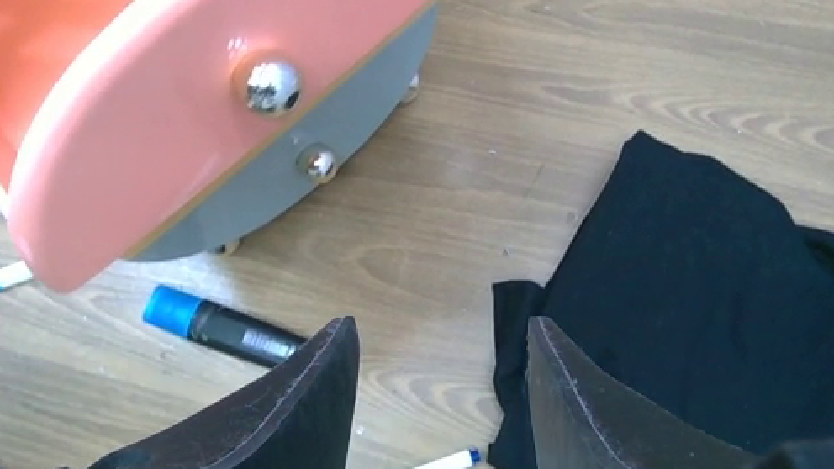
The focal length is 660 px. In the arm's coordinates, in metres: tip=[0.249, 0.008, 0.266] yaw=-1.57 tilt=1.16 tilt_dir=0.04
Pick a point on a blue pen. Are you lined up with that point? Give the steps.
Blue pen: at (464, 459)
Going straight down, the gripper lands at: (493, 396)
Error right in the picture ≈ -0.018 m
Error up in the picture ≈ -0.035 m
Picture right, in the arm's axes = (cos(yaw), sin(yaw)) = (cos(-1.57), sin(-1.57)) = (0.001, -1.000)
Picture up, in the arm's axes = (-sin(yaw), cos(yaw)) = (1.000, 0.001)
Move = error right · picture right + error up · picture up = -0.018 · (0.001, -1.000) + (-0.035) · (1.000, 0.001) = (-0.035, 0.018) m
Goal = tip + move = (0.249, 0.008) + (-0.035, 0.018) = (0.214, 0.026) m
Distance to move = √((-0.035)² + 0.018²) = 0.039 m
Lined up (within 0.02 m)? 0.039 ≥ 0.02, so no
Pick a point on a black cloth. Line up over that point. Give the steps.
Black cloth: at (770, 330)
Going straight down, the gripper lands at: (493, 396)
Error right in the picture ≈ 0.157 m
Error up in the picture ≈ 0.034 m
Picture right, in the arm's axes = (cos(yaw), sin(yaw)) = (cos(-1.57), sin(-1.57)) = (0.001, -1.000)
Picture up, in the arm's axes = (-sin(yaw), cos(yaw)) = (1.000, 0.001)
Move = error right · picture right + error up · picture up = 0.157 · (0.001, -1.000) + 0.034 · (1.000, 0.001) = (0.034, -0.157) m
Goal = tip + move = (0.249, 0.008) + (0.034, -0.157) = (0.283, -0.149) m
Distance to move = √(0.034² + (-0.157)²) = 0.161 m
Lined up already (within 0.02 m)? 0.161 ≥ 0.02, so no
